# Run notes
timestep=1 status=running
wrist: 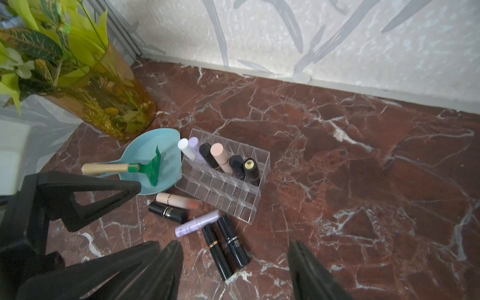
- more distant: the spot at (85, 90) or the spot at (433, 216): spot at (85, 90)
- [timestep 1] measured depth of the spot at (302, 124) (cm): 34
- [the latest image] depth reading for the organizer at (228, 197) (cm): 31
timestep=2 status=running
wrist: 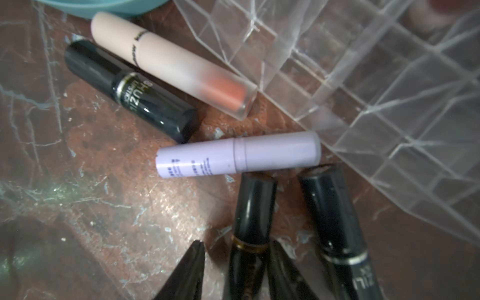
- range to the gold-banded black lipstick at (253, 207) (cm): 8
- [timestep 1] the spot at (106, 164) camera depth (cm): 35
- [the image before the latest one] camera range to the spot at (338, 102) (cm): 35
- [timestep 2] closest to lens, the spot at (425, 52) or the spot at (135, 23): spot at (425, 52)
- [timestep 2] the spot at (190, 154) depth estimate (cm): 9
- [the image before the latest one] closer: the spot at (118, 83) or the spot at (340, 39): spot at (340, 39)
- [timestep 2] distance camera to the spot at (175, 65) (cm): 9
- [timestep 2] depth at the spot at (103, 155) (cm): 11
